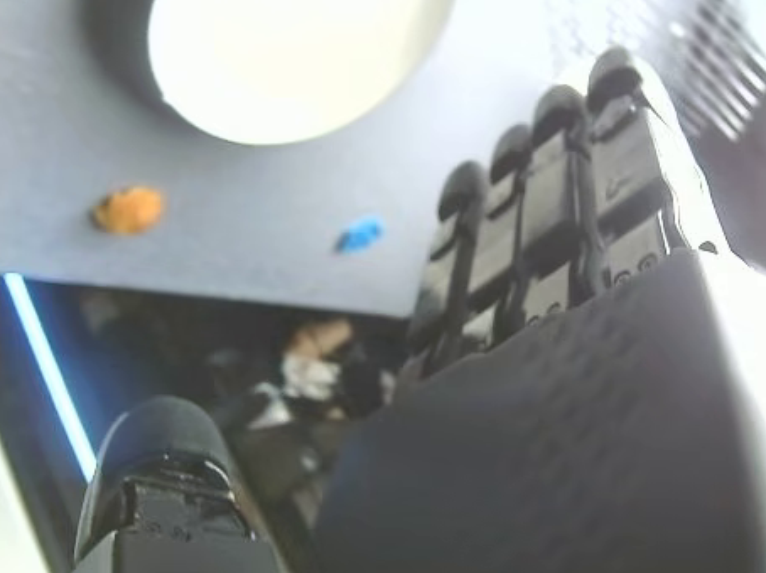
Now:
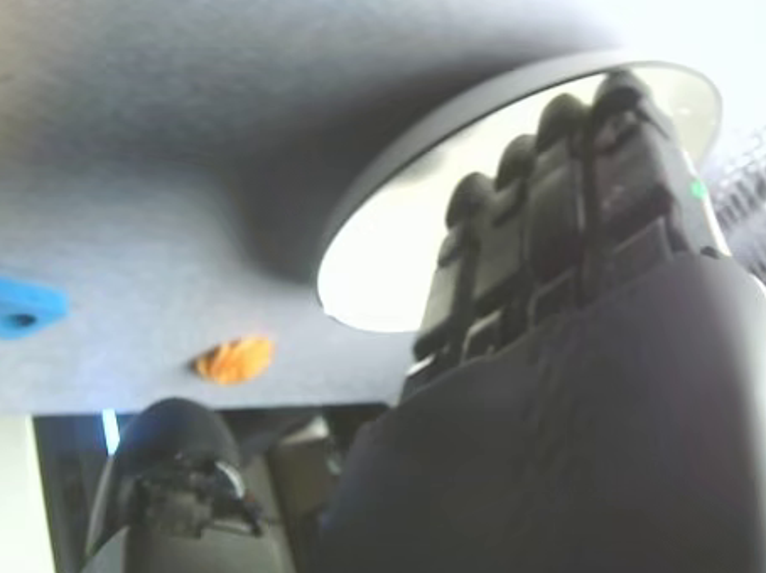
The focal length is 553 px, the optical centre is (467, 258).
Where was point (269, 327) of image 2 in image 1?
[152, 176]
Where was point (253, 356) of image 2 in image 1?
[146, 205]
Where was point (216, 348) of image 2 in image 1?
[108, 196]
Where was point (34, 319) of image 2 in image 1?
out of view
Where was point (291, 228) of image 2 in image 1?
[137, 44]
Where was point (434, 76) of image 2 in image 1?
out of view
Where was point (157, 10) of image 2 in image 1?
out of view
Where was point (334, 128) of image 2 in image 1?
out of view
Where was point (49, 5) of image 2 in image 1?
out of view
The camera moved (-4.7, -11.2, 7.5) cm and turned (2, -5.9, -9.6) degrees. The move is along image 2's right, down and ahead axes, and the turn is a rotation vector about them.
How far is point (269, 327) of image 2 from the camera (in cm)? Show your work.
Same point in image 1: (152, 176)
Lens distortion: small
With the camera's turn undone = (152, 176) rotated by (-2, 5.9, 9.6) degrees = (240, 155)
Disparity in y = 155 - 327 = -172 px
Pixels from centre = 155 - 258 = -103 px
Depth = (focal length × move down - pixels from centre × move ahead) / disparity = (553 × (-11.2) - (-103) × 7.5) / (-172) = (-6193.6 - (-772.5)) / (-172) = -5421.1 / (-172) = 31.5 cm
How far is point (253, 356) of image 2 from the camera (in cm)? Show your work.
Same point in image 1: (146, 205)
Lens distortion: small
With the camera's turn undone = (146, 205) rotated by (-2, 5.9, 9.6) degrees = (230, 181)
Disparity in y = 181 - 356 = -175 px
Pixels from centre = 181 - 258 = -77 px
Depth = (focal length × move down - pixels from centre × move ahead) / disparity = (553 × (-11.2) - (-77) × 7.5) / (-175) = (-6193.6 - (-577.5)) / (-175) = -5616.1 / (-175) = 32.1 cm
